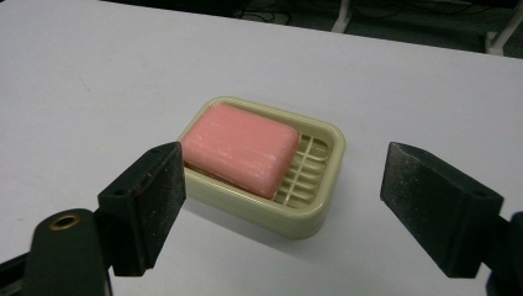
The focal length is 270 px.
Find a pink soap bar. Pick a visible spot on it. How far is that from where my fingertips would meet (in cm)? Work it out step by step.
Where the fingertips would meet: at (282, 163), depth ~ 11.2 cm
Pink soap bar: at (238, 144), depth ~ 18.6 cm
Forward = object depth - fingertip depth = 18.6 - 11.2 = 7.4 cm
Right of the fingertips ~ -2.4 cm
Down from the fingertips ~ -0.9 cm
Distance = sqrt(forward**2 + right**2 + down**2) = sqrt(7.4**2 + (-2.4)**2 + (-0.9)**2) = 7.8 cm
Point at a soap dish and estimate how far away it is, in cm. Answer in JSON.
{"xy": [289, 213], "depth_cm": 16.7}
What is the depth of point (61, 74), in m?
0.33
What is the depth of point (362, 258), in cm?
17.8
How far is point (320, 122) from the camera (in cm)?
20.8
